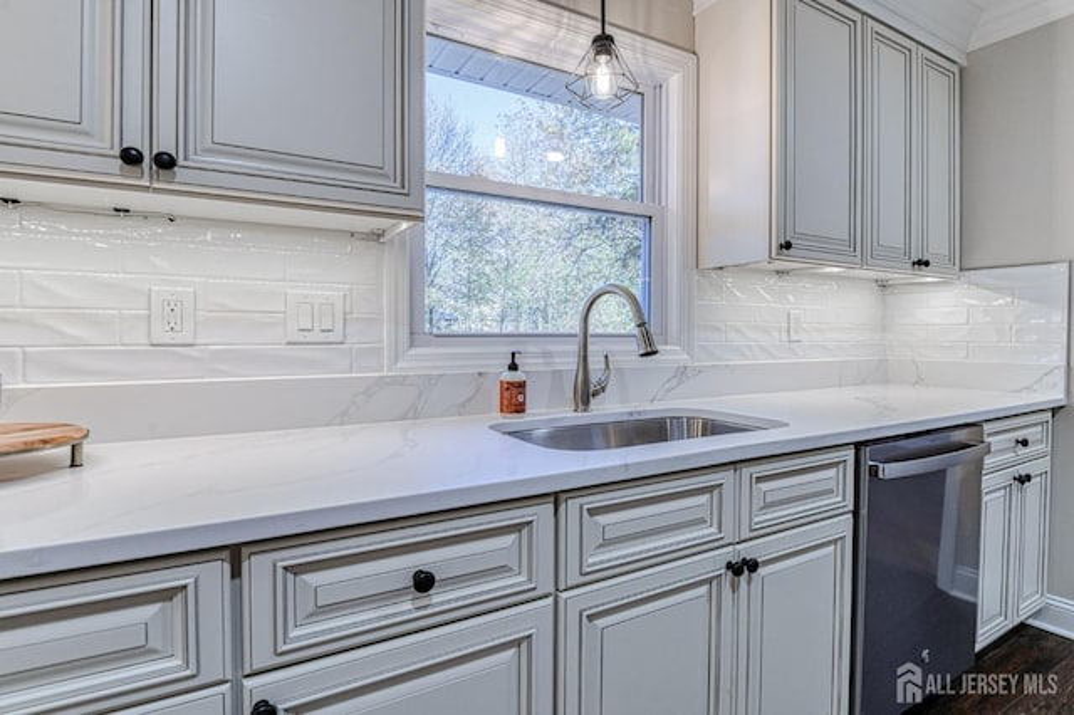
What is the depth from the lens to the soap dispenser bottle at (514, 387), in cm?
169.5
